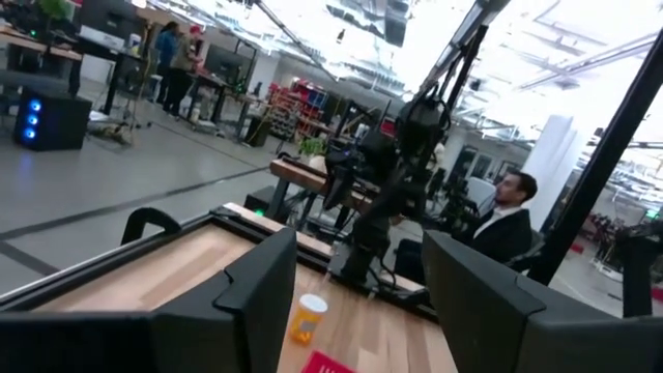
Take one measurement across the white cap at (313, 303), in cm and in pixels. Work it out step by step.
Actual span ≈ 4.4 cm
Edges: (301, 297), (326, 309)
Apparent span = √((326 - 301)² + (309 - 297)²) = 28 px
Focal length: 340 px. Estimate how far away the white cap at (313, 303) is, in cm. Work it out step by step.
Depth = focal length × actual span / apparent span = 340 × 4.4 / 28 = 53.4 cm
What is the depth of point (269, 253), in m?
0.084
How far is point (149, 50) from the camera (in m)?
4.272
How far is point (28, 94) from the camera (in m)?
2.932
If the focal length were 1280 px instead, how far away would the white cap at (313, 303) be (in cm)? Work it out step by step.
Depth = focal length × actual span / apparent span = 1280 × 4.4 / 28 = 201.1 cm
